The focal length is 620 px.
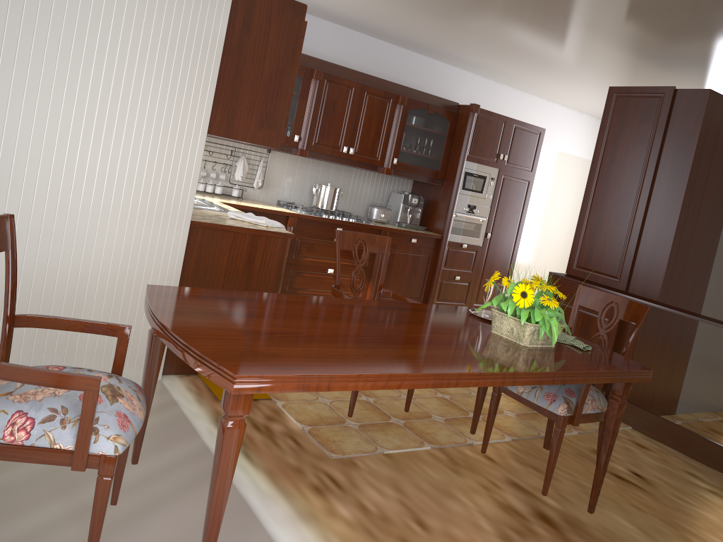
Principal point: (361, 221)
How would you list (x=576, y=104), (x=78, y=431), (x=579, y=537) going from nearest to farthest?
(x=78, y=431) < (x=579, y=537) < (x=576, y=104)

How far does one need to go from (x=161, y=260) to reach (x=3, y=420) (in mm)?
1664

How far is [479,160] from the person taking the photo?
19.1 feet

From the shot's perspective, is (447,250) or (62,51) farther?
(447,250)

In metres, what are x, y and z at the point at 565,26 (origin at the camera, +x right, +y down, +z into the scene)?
(1.35, -1.29, 4.13)

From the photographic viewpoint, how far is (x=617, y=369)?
2.08 m

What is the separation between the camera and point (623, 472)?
10.5 feet

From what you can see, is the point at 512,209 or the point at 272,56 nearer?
the point at 272,56

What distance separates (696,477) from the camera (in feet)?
11.0

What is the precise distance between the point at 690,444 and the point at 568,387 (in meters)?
1.82

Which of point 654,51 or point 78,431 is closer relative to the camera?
point 78,431

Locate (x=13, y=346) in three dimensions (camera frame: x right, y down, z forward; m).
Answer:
(-1.31, 0.47, 2.34)

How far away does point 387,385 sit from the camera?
153 centimetres

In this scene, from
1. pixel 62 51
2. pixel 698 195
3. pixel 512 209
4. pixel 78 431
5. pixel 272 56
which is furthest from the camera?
pixel 512 209

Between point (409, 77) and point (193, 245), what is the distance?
3.40 metres

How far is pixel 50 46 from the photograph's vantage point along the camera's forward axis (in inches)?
86.9

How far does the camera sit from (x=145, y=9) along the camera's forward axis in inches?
100

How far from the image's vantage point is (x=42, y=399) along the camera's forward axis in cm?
139

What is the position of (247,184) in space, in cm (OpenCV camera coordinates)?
(-96, -31, 525)

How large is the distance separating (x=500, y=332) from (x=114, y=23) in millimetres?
1879

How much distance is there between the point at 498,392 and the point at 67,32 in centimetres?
214

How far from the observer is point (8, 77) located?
209 centimetres

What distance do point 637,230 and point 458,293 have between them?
211cm
